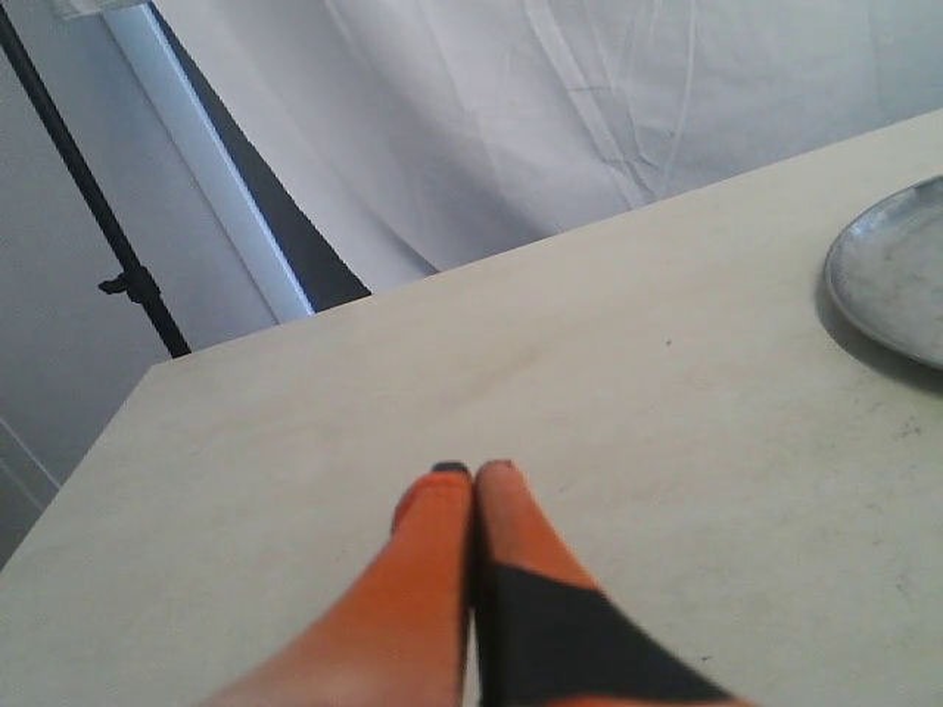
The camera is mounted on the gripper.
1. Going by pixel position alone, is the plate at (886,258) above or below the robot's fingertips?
above
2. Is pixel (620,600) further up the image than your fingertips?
no
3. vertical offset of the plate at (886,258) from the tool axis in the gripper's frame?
55 millimetres down
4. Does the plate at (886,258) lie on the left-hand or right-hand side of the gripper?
right
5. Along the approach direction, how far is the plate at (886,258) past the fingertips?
350 millimetres
